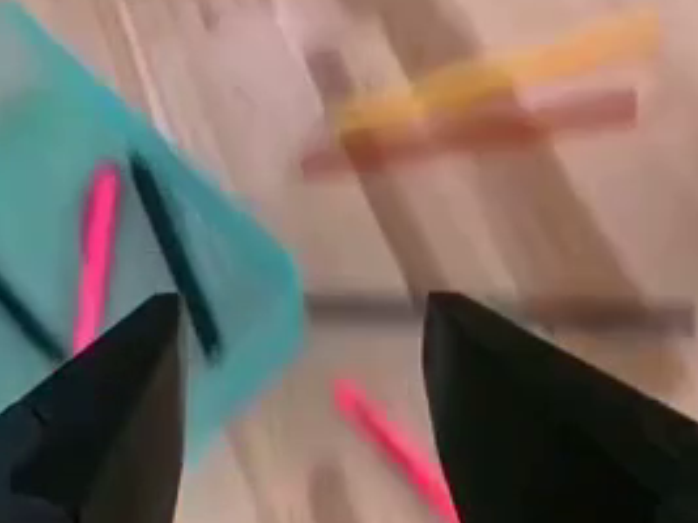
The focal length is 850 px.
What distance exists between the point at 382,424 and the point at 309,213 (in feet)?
0.356

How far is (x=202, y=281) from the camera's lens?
40.9 cm

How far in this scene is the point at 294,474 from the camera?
0.369 meters

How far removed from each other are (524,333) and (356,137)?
340 mm

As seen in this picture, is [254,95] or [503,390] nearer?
[503,390]

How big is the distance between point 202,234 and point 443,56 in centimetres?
15.4

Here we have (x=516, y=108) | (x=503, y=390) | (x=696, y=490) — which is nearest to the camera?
(x=696, y=490)

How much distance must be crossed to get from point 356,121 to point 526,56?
0.297 feet

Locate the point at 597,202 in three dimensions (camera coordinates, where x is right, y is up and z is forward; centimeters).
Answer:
(10.9, 2.7, 39.7)

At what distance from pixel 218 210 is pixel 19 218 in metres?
0.119

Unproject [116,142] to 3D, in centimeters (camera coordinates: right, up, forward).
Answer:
(-12.8, 6.5, 44.9)

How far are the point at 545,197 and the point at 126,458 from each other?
353 mm

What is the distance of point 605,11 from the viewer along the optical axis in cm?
43.5

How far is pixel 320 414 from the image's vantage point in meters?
0.377

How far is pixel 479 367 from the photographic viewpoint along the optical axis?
9.0 centimetres

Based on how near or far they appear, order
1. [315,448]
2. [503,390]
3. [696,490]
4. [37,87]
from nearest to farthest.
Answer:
[696,490] → [503,390] → [315,448] → [37,87]

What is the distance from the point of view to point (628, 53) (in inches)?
16.70

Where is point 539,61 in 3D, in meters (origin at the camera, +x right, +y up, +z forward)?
(0.093, 0.100, 0.430)

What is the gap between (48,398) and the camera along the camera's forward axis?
2.87 inches

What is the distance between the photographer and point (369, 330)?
0.389m

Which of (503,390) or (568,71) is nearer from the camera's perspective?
(503,390)

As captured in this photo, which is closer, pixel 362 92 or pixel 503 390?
pixel 503 390

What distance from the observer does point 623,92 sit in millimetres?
416
